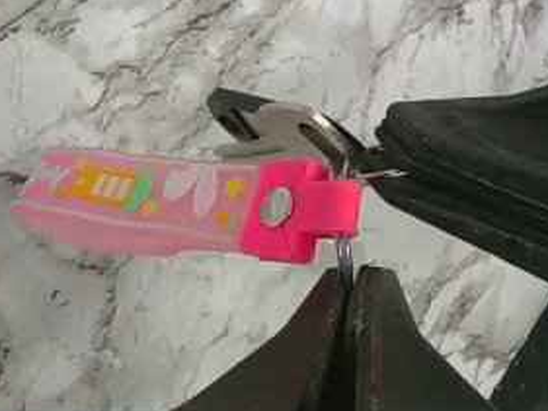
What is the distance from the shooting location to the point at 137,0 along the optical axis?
0.238 m

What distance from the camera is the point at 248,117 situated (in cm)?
15.5

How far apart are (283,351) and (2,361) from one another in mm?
142

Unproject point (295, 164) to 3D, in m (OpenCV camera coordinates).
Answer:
(0.004, -0.007, 0.138)

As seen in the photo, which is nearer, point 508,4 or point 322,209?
point 322,209

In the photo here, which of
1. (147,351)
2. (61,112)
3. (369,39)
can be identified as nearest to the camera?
(61,112)

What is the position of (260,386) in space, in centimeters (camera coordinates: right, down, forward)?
(-0.1, 2.1, 8.8)

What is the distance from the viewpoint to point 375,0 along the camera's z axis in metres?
0.312

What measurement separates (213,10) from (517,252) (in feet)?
0.520

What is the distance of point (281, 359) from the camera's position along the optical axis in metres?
0.097

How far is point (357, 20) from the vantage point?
0.306 meters

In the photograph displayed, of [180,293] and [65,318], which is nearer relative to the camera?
[65,318]

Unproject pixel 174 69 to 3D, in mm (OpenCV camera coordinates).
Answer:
(-31, -43, 248)

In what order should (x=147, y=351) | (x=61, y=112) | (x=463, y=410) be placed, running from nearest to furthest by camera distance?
(x=463, y=410)
(x=61, y=112)
(x=147, y=351)

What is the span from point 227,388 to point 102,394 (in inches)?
6.34

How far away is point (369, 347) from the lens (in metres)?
0.099

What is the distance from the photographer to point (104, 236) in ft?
0.531

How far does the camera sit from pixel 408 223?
0.339 metres

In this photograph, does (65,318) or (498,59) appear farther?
(498,59)

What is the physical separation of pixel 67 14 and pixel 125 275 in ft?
0.257

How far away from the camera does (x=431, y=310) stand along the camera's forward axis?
355 millimetres

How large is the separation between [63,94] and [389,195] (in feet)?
0.399

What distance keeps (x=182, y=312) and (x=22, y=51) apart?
0.095 metres
